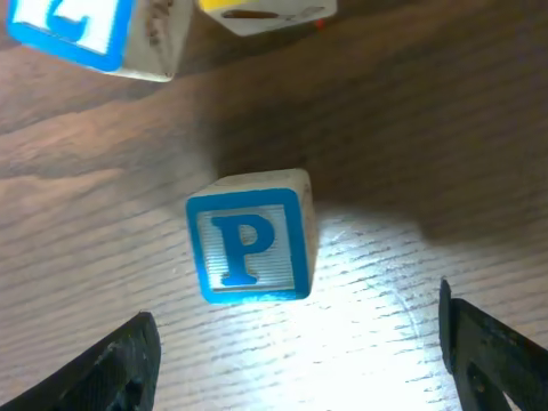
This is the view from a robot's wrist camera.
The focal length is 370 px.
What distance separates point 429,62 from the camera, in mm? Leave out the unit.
103

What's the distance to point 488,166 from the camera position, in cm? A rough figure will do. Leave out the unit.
11

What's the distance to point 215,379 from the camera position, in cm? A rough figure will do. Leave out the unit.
14

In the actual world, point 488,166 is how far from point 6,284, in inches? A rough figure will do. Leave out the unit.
7

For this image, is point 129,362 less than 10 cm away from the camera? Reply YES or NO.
YES.

